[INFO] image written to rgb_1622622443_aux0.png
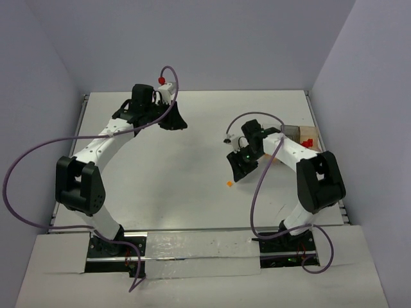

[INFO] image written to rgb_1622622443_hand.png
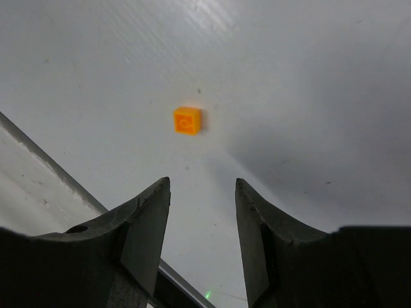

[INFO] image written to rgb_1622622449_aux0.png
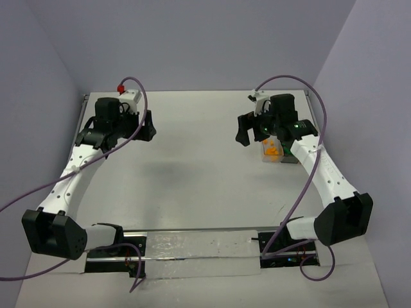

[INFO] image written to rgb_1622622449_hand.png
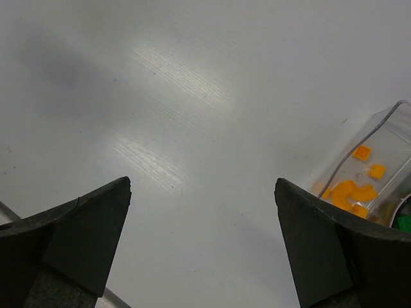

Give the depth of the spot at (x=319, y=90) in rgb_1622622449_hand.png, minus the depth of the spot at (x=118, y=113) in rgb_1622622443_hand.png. 0.124 m.
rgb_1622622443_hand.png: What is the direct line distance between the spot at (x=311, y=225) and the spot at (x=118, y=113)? 0.176 m.
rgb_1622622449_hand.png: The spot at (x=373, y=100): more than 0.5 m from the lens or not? No.
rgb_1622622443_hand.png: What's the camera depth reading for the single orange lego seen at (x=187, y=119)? 0.174 m.
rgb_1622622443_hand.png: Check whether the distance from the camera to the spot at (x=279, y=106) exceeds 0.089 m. Yes.
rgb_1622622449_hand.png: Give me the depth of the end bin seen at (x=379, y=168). 0.317 m.
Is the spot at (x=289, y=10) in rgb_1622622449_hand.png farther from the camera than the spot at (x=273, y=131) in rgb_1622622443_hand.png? Yes.
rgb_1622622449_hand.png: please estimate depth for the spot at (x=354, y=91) 0.322 m.
